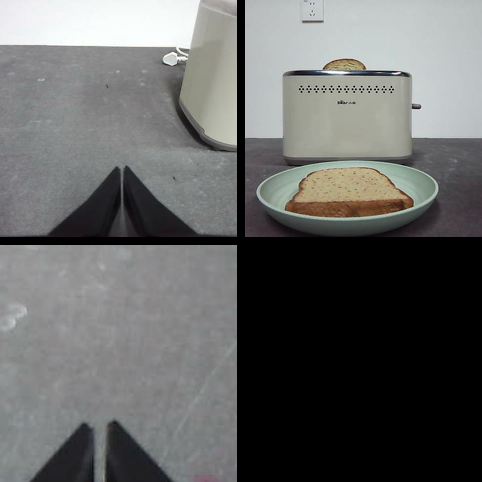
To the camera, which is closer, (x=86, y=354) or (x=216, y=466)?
(x=216, y=466)

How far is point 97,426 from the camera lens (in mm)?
290

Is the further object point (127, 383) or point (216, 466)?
point (127, 383)

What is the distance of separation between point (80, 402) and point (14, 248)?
19.0 cm

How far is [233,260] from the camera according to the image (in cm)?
42.0

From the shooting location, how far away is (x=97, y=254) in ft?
1.416

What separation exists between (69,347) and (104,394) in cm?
4.7

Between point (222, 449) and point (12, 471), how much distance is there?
102 millimetres

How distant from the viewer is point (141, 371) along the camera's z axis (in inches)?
12.72

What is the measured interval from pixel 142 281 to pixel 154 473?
31.2cm

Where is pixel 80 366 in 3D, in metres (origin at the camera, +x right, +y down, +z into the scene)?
(-0.022, 0.001, 0.327)

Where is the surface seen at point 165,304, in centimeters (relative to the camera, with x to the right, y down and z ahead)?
(3.2, -4.0, 37.6)

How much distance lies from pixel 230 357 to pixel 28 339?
0.407ft

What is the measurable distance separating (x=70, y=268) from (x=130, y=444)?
31.9cm

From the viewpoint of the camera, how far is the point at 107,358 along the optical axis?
0.332 metres

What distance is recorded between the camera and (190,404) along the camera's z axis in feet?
0.992

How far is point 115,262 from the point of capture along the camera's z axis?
0.421m

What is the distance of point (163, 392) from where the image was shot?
12.18 inches

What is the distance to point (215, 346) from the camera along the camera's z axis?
13.39 inches

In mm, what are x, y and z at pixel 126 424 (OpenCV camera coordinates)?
(4, 31, 290)
